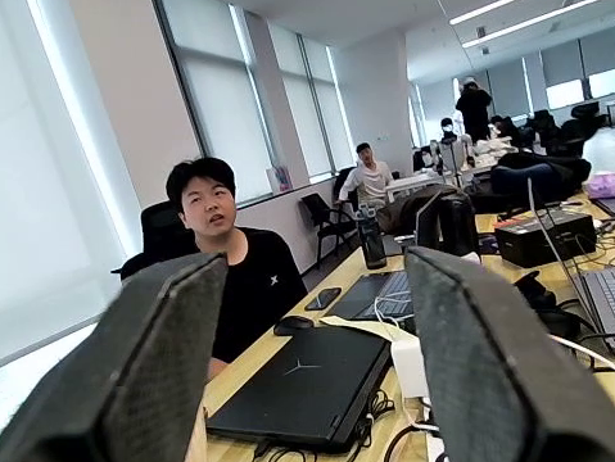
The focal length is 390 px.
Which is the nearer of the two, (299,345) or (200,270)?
(200,270)

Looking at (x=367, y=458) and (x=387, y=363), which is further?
(x=387, y=363)

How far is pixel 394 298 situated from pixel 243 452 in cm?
53.0

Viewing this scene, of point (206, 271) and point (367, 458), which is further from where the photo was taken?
point (367, 458)

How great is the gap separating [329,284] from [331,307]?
0.258 metres

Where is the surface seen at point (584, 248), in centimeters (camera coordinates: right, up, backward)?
(70.2, -4.4, -97.4)

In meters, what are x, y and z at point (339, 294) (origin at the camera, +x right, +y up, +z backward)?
(0.098, -0.193, -1.175)

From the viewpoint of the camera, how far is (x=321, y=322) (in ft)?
3.171

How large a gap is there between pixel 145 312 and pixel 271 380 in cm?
70.5

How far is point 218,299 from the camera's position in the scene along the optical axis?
0.096 m

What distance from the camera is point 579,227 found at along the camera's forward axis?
3.188 feet

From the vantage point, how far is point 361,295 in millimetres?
1081

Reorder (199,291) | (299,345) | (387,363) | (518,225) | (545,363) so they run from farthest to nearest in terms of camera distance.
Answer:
1. (518,225)
2. (299,345)
3. (387,363)
4. (199,291)
5. (545,363)

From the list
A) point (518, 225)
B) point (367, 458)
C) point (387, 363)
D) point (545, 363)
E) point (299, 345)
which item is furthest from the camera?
point (518, 225)

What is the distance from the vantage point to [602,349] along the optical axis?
0.582 meters

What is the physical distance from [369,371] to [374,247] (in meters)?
0.717

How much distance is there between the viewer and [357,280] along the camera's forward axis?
1.228 metres

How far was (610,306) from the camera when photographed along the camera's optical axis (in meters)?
0.679

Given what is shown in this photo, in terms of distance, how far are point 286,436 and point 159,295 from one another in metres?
0.565

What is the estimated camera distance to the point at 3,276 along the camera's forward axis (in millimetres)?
1418

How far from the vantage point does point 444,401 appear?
0.252 ft

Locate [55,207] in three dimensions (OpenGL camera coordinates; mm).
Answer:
(-1018, 96, -1606)

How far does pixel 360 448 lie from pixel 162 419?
1.758 feet
